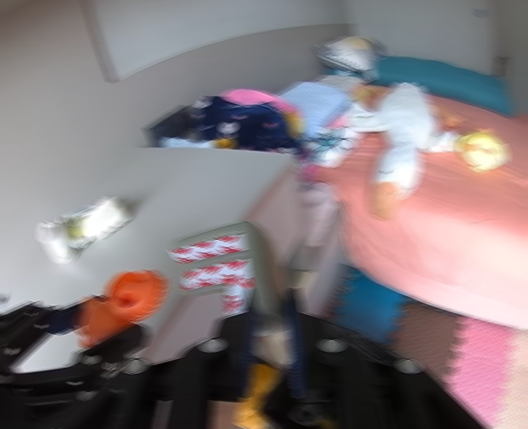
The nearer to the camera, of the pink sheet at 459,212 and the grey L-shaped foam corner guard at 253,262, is the grey L-shaped foam corner guard.
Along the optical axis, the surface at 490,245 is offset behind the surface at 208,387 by forty-seven centimetres.
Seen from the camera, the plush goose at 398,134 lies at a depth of seventy-eight centimetres.
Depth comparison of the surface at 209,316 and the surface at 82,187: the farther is the surface at 82,187.
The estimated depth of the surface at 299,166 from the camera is seventy-two centimetres.
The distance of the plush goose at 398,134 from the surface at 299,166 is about forty centimetres.
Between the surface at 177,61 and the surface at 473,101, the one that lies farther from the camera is the surface at 473,101.
